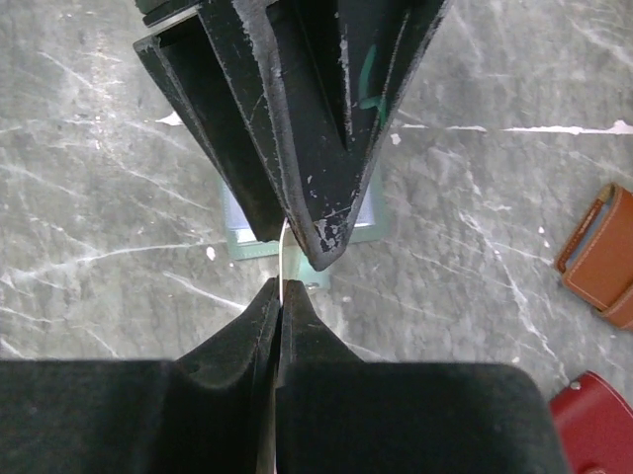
Depth check: which is nearer the camera, the point at (x=330, y=277) or the point at (x=236, y=181)? -> point at (x=236, y=181)
From the camera's point of view, which is nearer: the point at (x=256, y=349) or the point at (x=434, y=93)? -> point at (x=256, y=349)
Give me the depth of the point at (x=455, y=100). Report lengths in m. Just the number. -> 0.289
How far does the camera sit from the point at (x=41, y=130) (m)? Just the number. -> 0.257
depth of the point at (x=421, y=195)
Report lengths in m. Just the number. -> 0.291
dist the point at (x=455, y=100) to the point at (x=256, y=349) (m)? Just the number. -> 0.256
